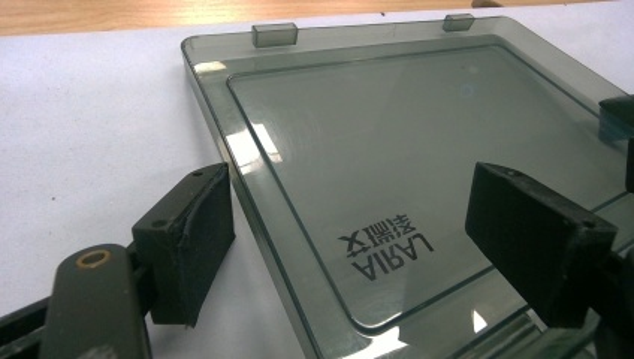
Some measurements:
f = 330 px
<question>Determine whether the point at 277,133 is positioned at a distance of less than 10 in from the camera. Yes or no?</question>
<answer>Yes.</answer>
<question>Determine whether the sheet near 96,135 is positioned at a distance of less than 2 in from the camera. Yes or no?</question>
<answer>No.</answer>
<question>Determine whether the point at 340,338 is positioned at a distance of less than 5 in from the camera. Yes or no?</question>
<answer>Yes.</answer>
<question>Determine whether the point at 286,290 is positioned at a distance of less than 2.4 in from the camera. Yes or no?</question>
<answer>No.</answer>
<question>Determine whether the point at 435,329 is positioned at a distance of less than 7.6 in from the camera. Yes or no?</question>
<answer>Yes.</answer>
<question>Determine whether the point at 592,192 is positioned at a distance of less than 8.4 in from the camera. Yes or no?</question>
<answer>Yes.</answer>
